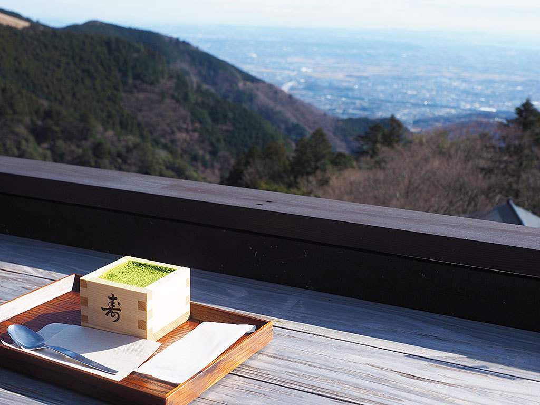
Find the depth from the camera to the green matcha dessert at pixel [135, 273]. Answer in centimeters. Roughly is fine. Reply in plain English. The camera's distance to the green matcha dessert at pixel [135, 273] comes out to 81 cm.
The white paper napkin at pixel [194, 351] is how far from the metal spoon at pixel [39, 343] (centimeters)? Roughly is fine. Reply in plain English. Measured point to point, the metal spoon at pixel [39, 343] and the white paper napkin at pixel [194, 351] are 16 cm apart.
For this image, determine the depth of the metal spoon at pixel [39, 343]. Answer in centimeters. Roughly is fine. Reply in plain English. The metal spoon at pixel [39, 343] appears at a camera distance of 78 cm.
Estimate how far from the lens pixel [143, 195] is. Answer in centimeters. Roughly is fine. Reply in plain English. The camera's distance to pixel [143, 195] comes out to 112 cm.
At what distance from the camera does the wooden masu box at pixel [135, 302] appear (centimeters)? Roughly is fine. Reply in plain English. The wooden masu box at pixel [135, 302] lies at roughly 78 cm from the camera.
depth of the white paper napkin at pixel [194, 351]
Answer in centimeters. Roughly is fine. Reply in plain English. The camera's distance to the white paper napkin at pixel [194, 351] comes out to 78 cm.
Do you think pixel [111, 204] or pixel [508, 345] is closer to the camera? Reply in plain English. Of the two, pixel [111, 204] and pixel [508, 345], the one nearest the camera is pixel [508, 345].
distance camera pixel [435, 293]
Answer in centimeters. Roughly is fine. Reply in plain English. Relative to the camera, pixel [435, 293] sits at a depth of 100 cm.
